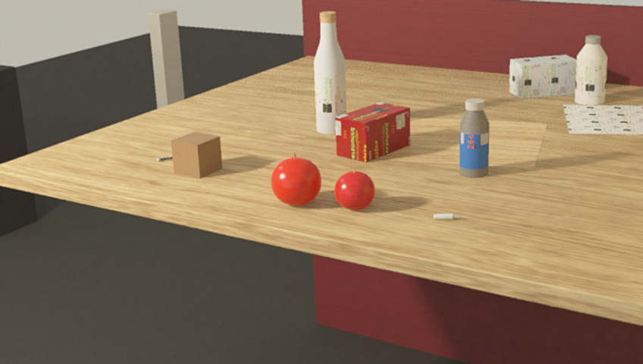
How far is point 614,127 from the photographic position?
183.8 centimetres

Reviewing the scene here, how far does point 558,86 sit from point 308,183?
2.750 ft

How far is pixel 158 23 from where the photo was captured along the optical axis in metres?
4.271

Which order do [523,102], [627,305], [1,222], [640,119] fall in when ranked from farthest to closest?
[1,222]
[523,102]
[640,119]
[627,305]

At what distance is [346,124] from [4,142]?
2229 mm

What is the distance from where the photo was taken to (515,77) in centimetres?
208.6

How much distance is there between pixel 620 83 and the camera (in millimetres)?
2150

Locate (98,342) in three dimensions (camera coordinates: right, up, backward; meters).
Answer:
(-0.651, -0.468, -2.791)

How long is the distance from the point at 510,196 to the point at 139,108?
4.102 m

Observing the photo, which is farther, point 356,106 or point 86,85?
point 86,85

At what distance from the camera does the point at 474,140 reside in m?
1.568

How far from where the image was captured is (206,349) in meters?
2.724

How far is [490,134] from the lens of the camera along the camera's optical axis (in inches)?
71.69

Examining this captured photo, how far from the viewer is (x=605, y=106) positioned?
1.981 meters

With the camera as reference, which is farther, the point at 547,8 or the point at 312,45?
the point at 312,45

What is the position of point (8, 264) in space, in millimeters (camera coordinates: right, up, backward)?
(-1097, -289, -3358)

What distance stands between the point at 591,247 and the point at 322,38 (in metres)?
0.735

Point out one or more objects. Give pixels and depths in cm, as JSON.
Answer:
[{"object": "box", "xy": [543, 76], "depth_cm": 205.9}, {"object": "bottle", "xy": [329, 76], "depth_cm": 183.0}]
